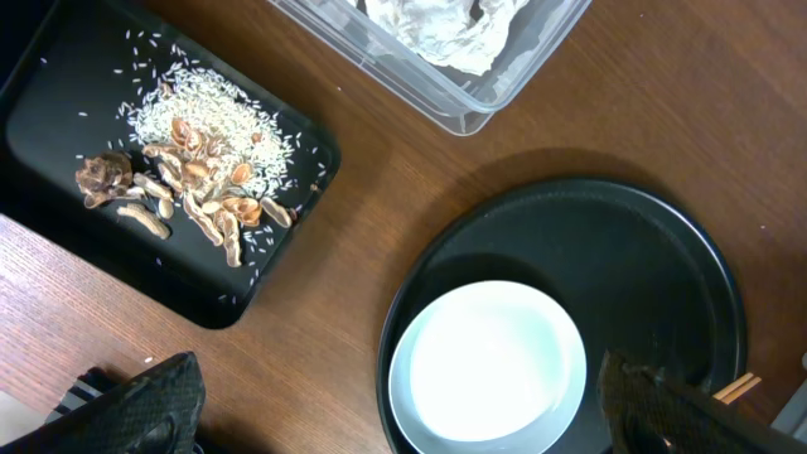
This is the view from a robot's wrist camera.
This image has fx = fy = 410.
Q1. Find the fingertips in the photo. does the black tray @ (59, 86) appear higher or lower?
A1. Higher.

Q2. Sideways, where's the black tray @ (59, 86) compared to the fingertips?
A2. Left 27.9 centimeters.

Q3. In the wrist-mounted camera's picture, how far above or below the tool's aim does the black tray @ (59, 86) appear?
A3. Up 3.1 centimeters.

